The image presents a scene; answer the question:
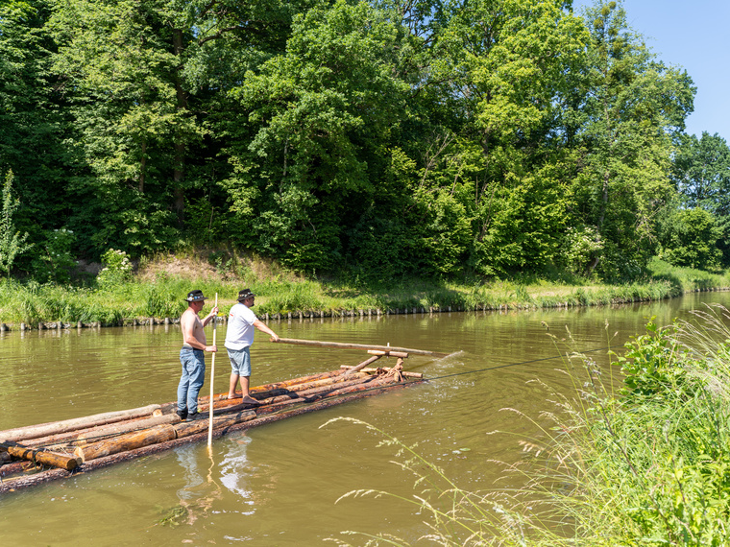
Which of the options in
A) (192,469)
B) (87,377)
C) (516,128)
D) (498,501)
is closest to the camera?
(498,501)

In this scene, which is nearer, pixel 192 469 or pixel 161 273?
pixel 192 469

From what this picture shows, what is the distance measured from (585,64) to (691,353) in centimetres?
3785

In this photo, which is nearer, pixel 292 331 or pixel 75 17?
pixel 292 331

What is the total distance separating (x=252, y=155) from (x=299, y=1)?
711 centimetres

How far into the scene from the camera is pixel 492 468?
6.94 metres

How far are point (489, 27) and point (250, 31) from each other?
1607cm

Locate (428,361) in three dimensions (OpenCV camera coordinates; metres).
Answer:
(1.70, 2.33, 14.86)

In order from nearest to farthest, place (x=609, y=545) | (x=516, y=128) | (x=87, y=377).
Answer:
(x=609, y=545)
(x=87, y=377)
(x=516, y=128)

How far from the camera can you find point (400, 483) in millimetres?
6553

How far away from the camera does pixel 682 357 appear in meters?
5.70

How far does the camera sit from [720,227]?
51898mm

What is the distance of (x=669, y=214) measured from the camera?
46.1 meters

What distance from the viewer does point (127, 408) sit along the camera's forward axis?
31.1 ft

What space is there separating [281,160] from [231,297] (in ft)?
23.0

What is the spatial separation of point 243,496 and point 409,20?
36.4m

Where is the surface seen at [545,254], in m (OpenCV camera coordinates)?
(11.24, -1.17, 34.82)

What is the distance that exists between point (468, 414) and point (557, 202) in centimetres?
2974

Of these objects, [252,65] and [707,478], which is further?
[252,65]

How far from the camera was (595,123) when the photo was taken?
37.5 meters

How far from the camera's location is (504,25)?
111 ft

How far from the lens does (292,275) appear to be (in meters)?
26.4

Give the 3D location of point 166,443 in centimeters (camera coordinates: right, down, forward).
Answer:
(-257, 221, 732)
